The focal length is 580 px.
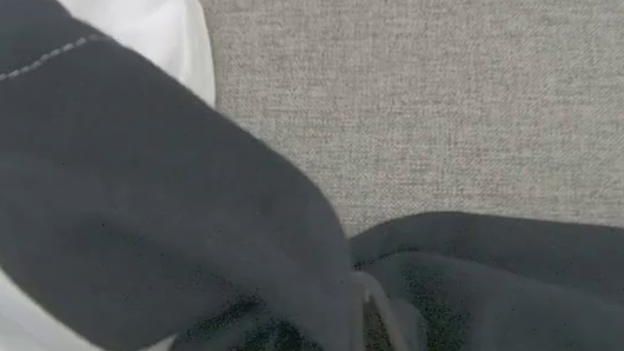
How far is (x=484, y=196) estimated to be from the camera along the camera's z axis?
0.497 ft

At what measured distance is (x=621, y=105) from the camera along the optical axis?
15.6 cm

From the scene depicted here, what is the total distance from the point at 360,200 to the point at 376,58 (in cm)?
4.3

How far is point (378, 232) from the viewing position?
0.148m

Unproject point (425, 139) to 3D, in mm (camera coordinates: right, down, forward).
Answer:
(31, -9, 159)

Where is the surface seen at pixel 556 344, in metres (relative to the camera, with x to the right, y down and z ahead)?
(0.057, 0.039, 0.131)

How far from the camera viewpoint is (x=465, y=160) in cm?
15.6

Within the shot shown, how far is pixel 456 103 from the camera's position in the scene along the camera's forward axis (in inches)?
6.37

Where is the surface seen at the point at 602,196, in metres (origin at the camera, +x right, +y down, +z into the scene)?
(0.074, 0.005, 0.147)

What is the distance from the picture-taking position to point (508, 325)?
132mm

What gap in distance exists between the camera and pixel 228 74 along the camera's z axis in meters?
0.175

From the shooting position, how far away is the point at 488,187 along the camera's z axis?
0.152 m

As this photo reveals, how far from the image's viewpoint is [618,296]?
13.8 cm
